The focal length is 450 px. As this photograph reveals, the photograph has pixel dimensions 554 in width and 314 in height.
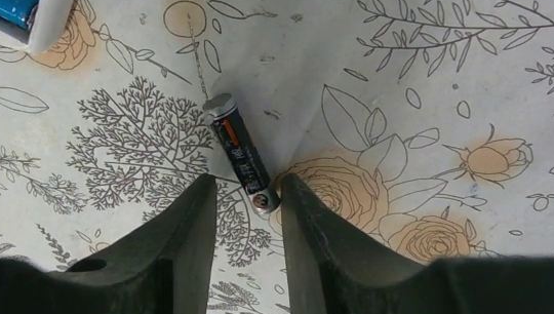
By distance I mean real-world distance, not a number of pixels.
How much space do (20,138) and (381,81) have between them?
0.124 m

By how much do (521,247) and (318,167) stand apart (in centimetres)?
7.8

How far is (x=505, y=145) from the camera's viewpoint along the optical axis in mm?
141

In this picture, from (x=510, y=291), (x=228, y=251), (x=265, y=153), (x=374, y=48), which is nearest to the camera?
(x=510, y=291)

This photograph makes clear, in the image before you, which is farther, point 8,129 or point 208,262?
point 8,129

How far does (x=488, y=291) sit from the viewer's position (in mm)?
34

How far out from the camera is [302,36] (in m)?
0.126

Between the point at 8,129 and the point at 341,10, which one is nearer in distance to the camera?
the point at 341,10

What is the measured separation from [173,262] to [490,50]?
0.103 metres

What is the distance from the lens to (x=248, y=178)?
0.146m

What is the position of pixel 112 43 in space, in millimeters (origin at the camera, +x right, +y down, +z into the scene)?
(-50, -34, 130)

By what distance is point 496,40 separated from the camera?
4.86 inches

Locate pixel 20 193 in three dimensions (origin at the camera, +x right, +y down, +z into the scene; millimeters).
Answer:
(-98, 14, 164)

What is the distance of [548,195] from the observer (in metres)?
0.150

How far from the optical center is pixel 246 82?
0.441 ft

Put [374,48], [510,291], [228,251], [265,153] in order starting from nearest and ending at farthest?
1. [510,291]
2. [374,48]
3. [265,153]
4. [228,251]

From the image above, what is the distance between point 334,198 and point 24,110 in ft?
0.362

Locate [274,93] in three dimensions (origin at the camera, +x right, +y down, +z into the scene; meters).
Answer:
(-0.001, -0.020, 0.136)

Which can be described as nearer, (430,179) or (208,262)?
(208,262)

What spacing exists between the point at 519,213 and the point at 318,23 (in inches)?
3.72

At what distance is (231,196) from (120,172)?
0.040 m

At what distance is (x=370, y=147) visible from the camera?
0.144 m

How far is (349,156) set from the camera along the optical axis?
146mm
